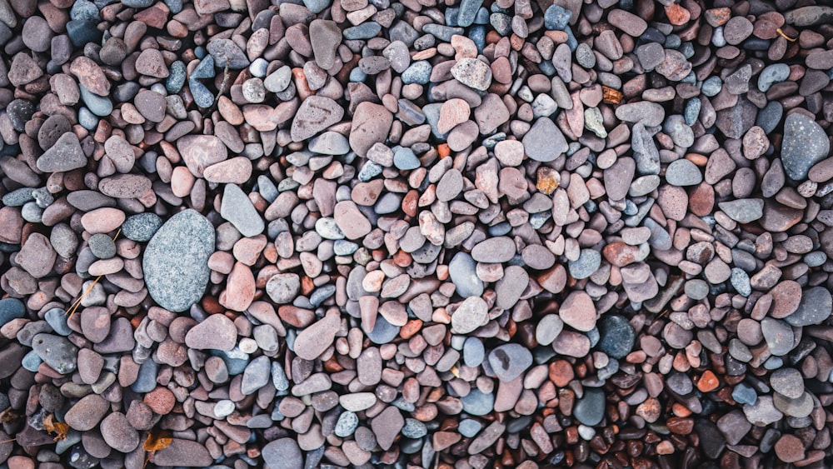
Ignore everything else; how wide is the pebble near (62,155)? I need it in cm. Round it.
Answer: 3 centimetres.
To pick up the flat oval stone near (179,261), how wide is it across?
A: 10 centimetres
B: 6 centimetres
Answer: B
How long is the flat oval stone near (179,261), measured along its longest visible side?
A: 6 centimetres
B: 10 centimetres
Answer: B
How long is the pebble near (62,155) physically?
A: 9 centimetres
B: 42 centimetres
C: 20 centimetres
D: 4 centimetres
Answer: D
